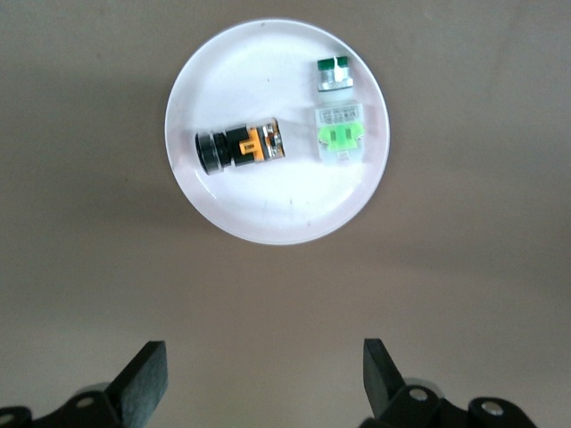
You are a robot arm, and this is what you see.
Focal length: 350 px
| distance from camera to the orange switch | 26.9 centimeters. |
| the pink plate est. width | 18.4 centimeters. |
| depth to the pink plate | 32.8 centimeters. |
